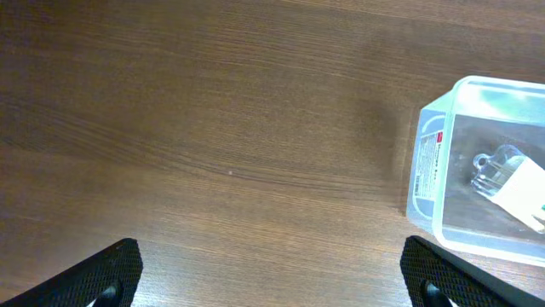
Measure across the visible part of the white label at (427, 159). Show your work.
True size ≈ 7.7 cm
Edge pixels: (423, 197), (431, 134)
Size in pixels = √((431 - 423)² + (197 - 134)²) = 64 px
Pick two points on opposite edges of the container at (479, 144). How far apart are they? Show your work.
True size ≈ 18.6 cm
Edge pixels: (473, 252), (494, 78)
Size in pixels = √((494 - 473)² + (252 - 78)²) = 175 px
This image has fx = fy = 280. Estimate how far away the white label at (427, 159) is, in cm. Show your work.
Distance from the camera = focal length × true size / size in pixels = 280 × 7.7 / 64 = 33.7 cm
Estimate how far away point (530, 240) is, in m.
0.372
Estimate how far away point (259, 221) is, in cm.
39.3
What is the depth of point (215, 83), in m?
0.410
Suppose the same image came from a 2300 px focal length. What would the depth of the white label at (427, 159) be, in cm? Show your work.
Distance from the camera = focal length × true size / size in pixels = 2300 × 7.7 / 64 = 276.7 cm
